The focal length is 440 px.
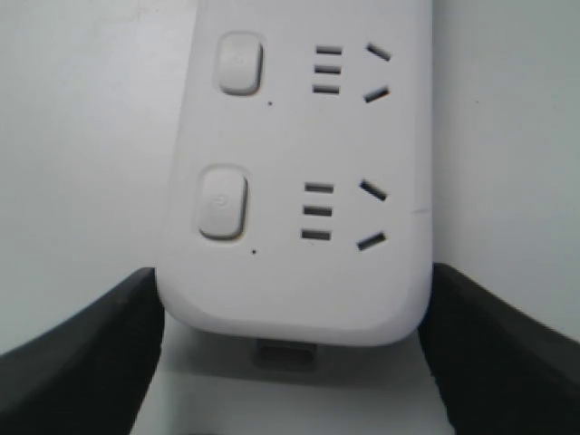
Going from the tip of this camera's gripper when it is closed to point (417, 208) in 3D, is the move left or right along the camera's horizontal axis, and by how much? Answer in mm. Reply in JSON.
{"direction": "right", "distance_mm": 30}

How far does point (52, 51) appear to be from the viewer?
0.540ft

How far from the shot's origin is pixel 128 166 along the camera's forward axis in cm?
15.2

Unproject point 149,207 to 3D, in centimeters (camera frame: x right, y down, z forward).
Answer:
(-4.6, 0.3, 14.7)

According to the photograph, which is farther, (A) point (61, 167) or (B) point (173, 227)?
(A) point (61, 167)

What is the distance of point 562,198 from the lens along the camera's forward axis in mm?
148

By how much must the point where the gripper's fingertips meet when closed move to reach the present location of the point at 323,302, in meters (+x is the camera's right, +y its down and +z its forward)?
(0.006, -0.008, -0.018)

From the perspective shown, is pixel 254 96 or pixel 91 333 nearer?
pixel 91 333

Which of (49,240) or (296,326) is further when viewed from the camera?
(49,240)

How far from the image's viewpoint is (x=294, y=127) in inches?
4.39

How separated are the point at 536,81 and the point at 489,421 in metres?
0.12

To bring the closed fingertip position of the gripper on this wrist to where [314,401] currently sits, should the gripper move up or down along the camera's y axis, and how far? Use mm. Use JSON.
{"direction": "down", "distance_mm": 27}

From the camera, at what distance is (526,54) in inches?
6.43

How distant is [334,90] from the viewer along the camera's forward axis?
0.383 ft

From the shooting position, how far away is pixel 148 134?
15.5 centimetres

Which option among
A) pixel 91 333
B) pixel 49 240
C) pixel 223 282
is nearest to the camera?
pixel 91 333

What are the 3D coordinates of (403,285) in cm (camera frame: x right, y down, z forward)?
(2.7, 2.0, 10.3)

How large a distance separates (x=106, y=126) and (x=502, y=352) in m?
0.14

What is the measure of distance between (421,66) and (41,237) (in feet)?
0.41

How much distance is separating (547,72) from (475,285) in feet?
0.33

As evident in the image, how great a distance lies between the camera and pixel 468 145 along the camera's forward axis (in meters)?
0.15

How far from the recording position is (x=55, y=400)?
2.62 inches

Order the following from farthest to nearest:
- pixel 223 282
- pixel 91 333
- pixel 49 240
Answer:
pixel 49 240
pixel 223 282
pixel 91 333

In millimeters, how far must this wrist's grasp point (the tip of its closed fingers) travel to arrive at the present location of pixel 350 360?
27

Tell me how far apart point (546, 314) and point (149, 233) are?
0.13 m

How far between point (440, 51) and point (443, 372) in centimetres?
11.3

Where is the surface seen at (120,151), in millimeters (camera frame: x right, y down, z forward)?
(-57, -16, 153)
